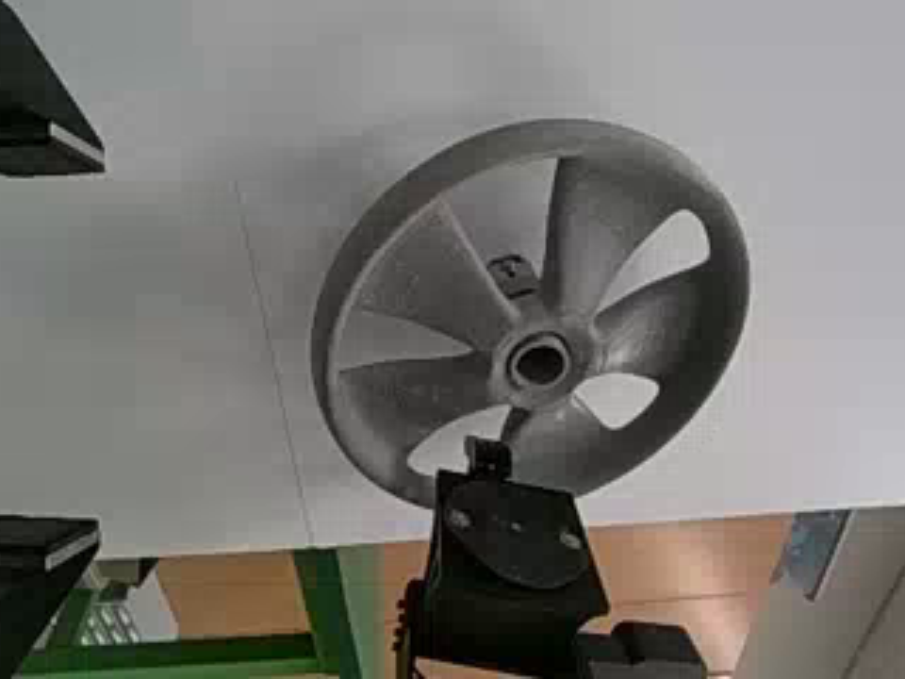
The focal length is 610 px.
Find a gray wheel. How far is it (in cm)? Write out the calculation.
Pixel: (541, 338)
Edge pixels: (314, 326), (746, 294)
Span in the image = sqrt((746 - 314)^2 + (326 - 294)^2) = 433 px
True span ≈ 27.6 cm
Depth = focal length * true span / span in the image = 610 * 27.6 / 433 = 38.9 cm
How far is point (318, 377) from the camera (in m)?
0.378
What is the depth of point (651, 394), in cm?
54.2
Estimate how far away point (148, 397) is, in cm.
54.2
